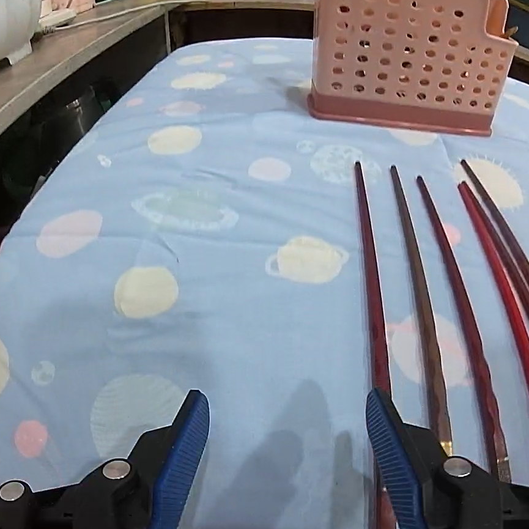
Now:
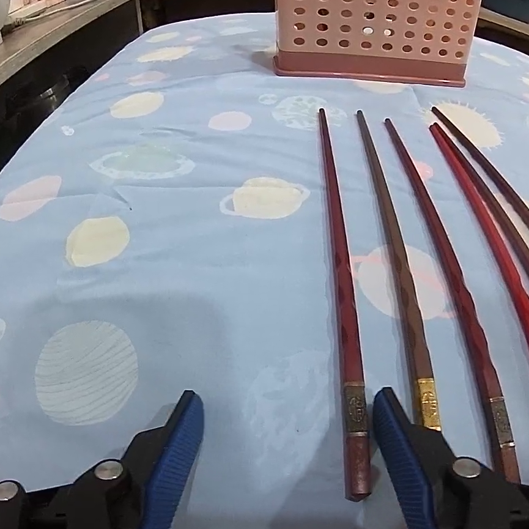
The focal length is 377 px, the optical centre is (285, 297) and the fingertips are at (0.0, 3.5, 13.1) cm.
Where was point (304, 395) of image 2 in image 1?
[343, 454]
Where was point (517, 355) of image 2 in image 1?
[523, 420]
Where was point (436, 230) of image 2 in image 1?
[461, 299]
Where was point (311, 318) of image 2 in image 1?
[350, 386]
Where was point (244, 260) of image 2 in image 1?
[290, 324]
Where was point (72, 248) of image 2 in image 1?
[121, 297]
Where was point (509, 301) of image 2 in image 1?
[520, 369]
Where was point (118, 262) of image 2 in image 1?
[169, 317]
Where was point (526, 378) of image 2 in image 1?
out of view
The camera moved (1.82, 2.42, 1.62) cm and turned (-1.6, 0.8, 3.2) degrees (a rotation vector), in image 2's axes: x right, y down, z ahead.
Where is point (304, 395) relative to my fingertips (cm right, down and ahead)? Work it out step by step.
Match in image 1: (343, 454)
Lens distortion: too large to triangulate
Depth by eye ≈ 12.8 cm
Right of the camera = (x − centre x) × depth / focal length = (304 − 285) × 12.8 / 377 = 0.6 cm
Down from the camera = (y − centre y) × depth / focal length = (395 − 297) × 12.8 / 377 = 3.3 cm
Offset = (right, down, depth) − fingertips = (0.6, 3.3, 12.8) − (0.0, 3.5, 13.1) = (0.6, -0.2, -0.3) cm
Between the fingers? yes
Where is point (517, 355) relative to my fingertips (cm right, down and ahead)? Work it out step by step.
Match in image 1: (523, 420)
Lens distortion: too large to triangulate
Depth by eye ≈ 13.4 cm
Right of the camera ≈ 9.6 cm
Down from the camera ≈ 2.4 cm
Offset = (right, down, depth) − fingertips = (9.6, 2.4, 13.4) − (0.0, 3.5, 13.1) = (9.6, -1.1, 0.3) cm
Between the fingers? no
